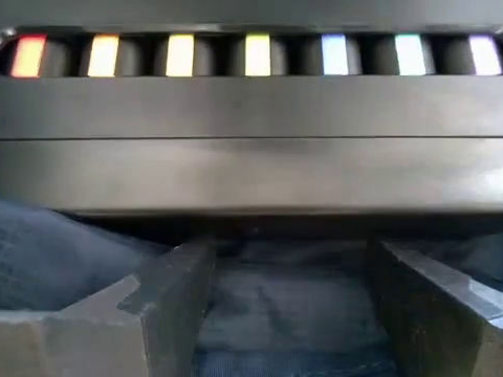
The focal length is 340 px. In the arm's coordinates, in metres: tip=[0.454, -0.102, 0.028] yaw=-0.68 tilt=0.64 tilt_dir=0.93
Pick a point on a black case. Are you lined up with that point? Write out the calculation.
Black case: pixel (368, 145)
Going straight down, the gripper lands at: (292, 251)
Error right in the image ≈ 0.018 m
Error up in the image ≈ 0.022 m
Image right, in the arm's axes = (cos(yaw), sin(yaw)) = (cos(-0.68), sin(-0.68)) = (0.778, -0.629)
Image up, in the arm's axes = (-sin(yaw), cos(yaw)) = (0.629, 0.778)
Move = error right × image right + error up × image up = 0.018 × (0.778, -0.629) + 0.022 × (0.629, 0.778) = (0.028, 0.006) m
New position = tip + move = (0.454, -0.102) + (0.028, 0.006) = (0.482, -0.096) m
Distance to move = √(0.028² + 0.006²) = 0.029 m
Lined up (within 0.02 m)? 0.029 ≥ 0.02, so no
